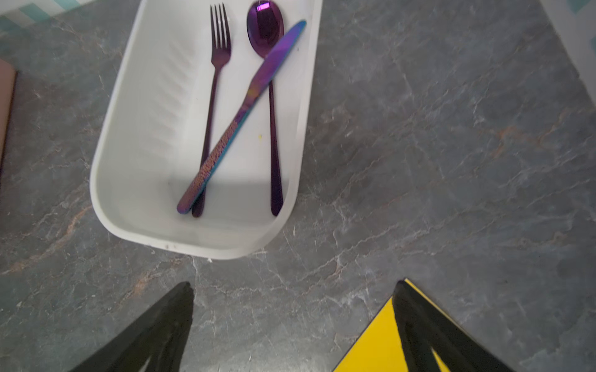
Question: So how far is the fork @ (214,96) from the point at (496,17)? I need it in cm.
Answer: 28.8

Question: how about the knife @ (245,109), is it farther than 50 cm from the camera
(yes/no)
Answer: no

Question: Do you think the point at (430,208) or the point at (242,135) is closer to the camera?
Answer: point at (430,208)

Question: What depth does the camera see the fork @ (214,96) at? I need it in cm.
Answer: 23.0

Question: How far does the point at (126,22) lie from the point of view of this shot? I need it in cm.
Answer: 28.3

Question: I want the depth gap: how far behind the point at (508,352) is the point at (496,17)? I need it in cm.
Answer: 4.8

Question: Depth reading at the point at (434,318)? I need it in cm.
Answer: 7.0

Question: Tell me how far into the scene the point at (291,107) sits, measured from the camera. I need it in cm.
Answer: 21.3

